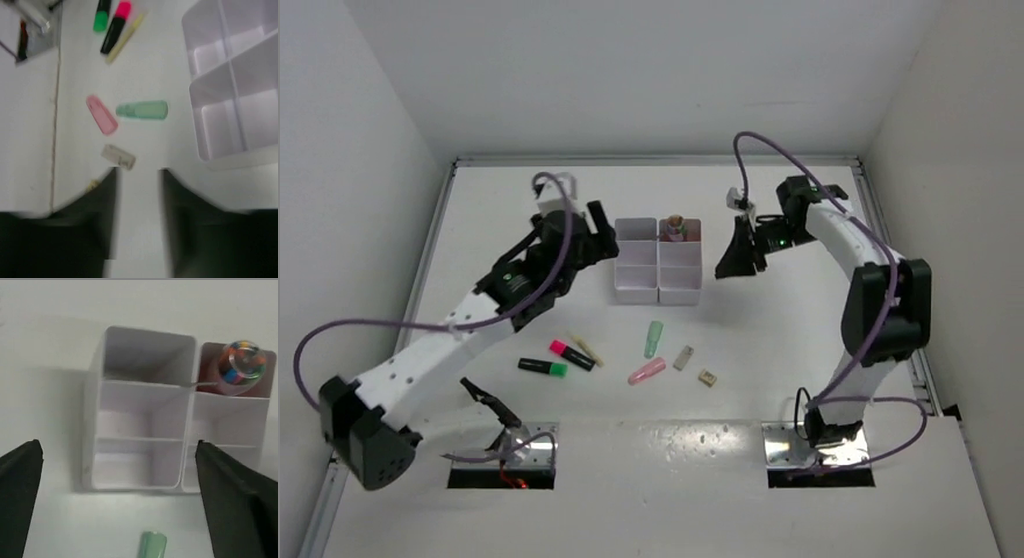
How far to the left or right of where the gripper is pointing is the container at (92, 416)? Something like 0.033m left.
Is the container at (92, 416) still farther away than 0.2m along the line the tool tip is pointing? nope
